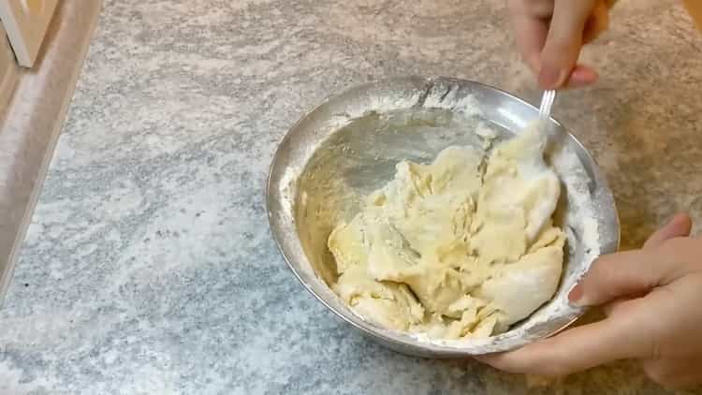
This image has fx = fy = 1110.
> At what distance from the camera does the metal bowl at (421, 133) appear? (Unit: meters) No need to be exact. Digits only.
0.73
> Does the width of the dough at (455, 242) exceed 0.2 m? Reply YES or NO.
NO
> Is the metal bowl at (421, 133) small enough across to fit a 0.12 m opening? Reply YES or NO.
NO
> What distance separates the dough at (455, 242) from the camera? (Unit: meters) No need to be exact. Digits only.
0.68
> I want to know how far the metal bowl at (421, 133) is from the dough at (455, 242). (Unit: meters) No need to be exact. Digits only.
0.09
